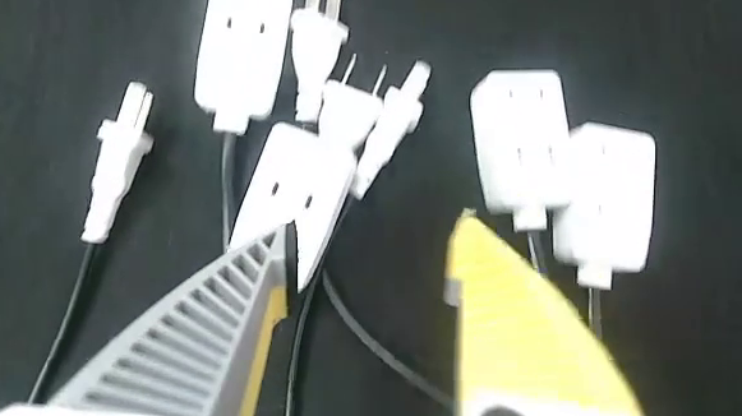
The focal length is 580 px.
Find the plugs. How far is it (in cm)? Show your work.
Pixel: (346, 110)
Opposite edges: (323, 90), (380, 112)
Size in pixels = √((380 - 323)² + (112 - 90)²) = 61 px
Real size ≈ 2.3 cm
Distance from the camera = focal length · real size / size in pixels = 580 · 2.3 / 61 = 21.9 cm
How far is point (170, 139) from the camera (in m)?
0.21
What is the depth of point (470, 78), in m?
0.23
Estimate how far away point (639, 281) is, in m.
0.22
